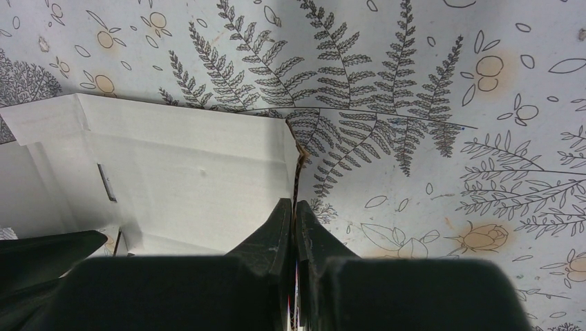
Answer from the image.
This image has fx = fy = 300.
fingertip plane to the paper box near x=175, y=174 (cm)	2.8
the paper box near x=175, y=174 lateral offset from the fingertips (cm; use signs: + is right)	-7.0
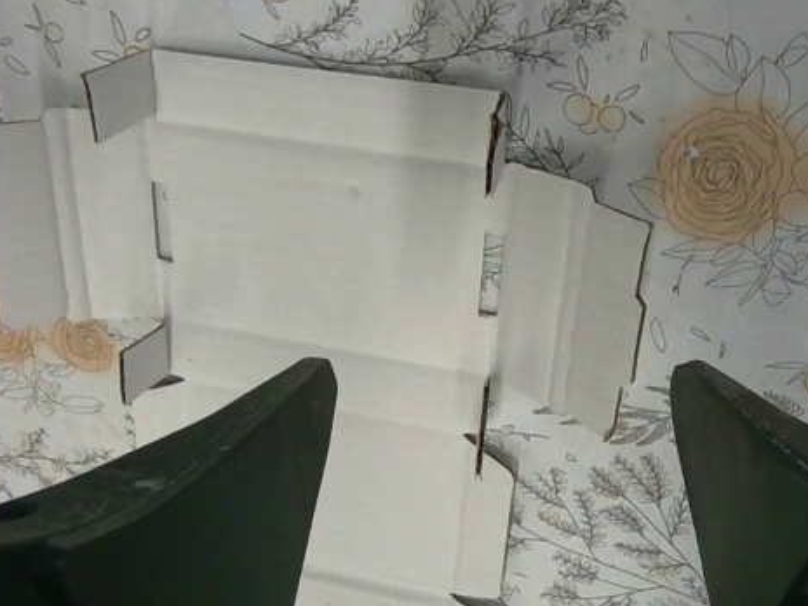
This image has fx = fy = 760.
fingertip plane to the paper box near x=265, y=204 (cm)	10.8
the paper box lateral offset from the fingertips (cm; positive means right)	-8.3
